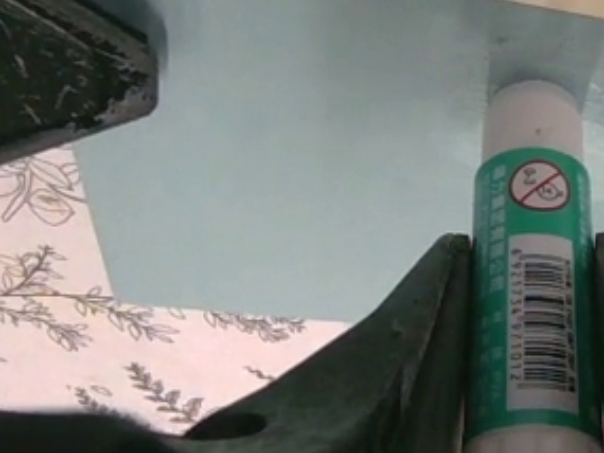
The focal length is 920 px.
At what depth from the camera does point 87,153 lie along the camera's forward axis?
19.4cm

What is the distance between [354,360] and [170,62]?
94 millimetres

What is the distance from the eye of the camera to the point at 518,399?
11.8 cm

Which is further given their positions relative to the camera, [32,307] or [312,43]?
[32,307]

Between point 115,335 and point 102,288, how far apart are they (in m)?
0.02

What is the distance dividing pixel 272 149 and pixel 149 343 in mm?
73

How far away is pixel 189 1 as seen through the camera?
16.3 centimetres

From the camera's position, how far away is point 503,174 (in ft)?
0.47

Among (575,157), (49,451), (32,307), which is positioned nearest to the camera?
(49,451)

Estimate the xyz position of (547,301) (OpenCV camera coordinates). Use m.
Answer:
(0.034, 0.011, 0.126)

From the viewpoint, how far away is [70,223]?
0.21 metres

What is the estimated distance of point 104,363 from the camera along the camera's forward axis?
0.24m

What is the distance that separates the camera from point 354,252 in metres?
0.20

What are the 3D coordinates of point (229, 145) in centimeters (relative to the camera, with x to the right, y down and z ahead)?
(-1.3, -1.6, 18.4)

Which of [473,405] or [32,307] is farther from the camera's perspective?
[32,307]

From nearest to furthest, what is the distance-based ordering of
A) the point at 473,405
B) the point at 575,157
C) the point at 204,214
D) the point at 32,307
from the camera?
1. the point at 473,405
2. the point at 575,157
3. the point at 204,214
4. the point at 32,307

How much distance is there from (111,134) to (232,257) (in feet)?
0.12

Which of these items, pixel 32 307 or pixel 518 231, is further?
pixel 32 307

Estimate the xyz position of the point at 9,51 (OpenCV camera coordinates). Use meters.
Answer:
(-0.041, -0.026, 0.146)

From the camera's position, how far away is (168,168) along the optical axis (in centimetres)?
19.3

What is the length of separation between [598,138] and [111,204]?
10.1 centimetres

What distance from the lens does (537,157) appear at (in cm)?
14.3

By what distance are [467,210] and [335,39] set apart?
45mm
